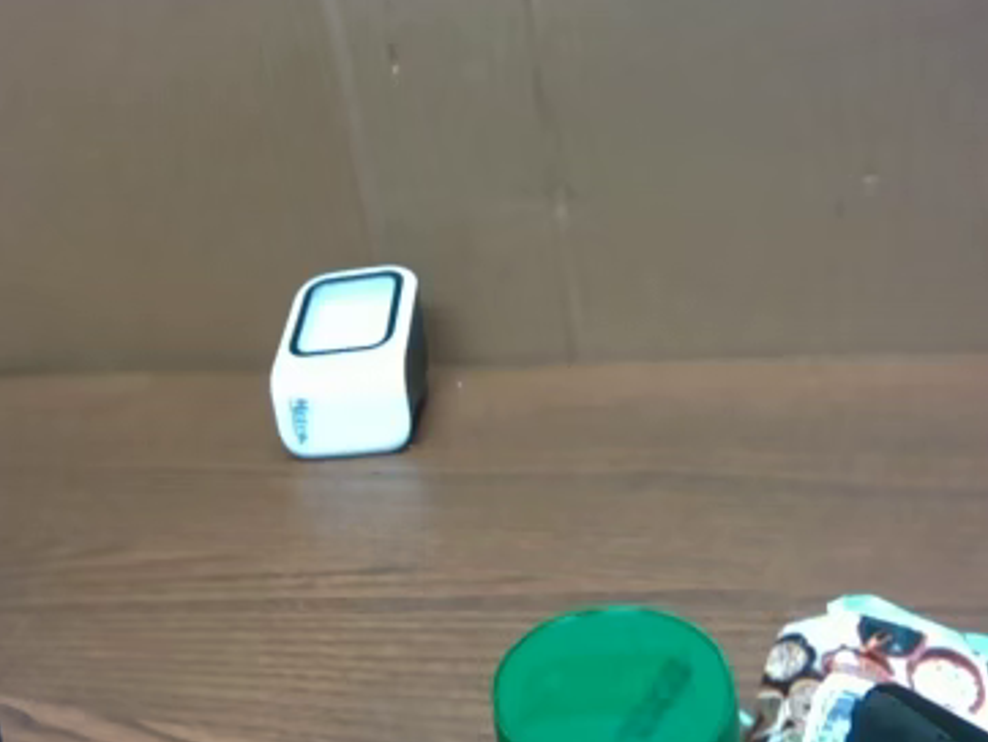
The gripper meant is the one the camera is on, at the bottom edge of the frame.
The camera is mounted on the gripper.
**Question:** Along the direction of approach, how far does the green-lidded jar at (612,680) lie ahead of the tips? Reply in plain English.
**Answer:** Counting only the direction the gripper points, the green-lidded jar at (612,680) is ahead of the jaw tips by 4.5 in.

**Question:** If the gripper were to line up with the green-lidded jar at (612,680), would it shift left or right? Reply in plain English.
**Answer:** The lateral correction needed for the green-lidded jar at (612,680) is to the right.

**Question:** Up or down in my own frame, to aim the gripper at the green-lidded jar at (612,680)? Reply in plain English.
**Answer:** For pointing at the green-lidded jar at (612,680), the required vertical shift in the tool frame is down.

